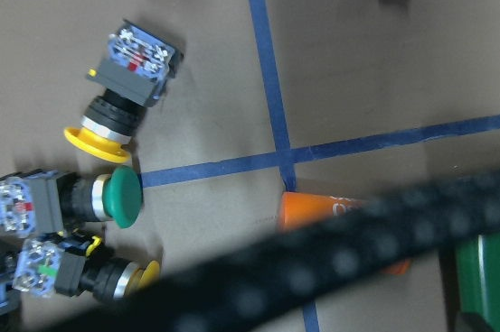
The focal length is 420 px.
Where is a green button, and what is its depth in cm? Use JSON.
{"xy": [123, 192], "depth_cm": 25.0}
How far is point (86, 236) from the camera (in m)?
0.269
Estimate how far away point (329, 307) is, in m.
0.302
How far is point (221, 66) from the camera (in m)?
0.269
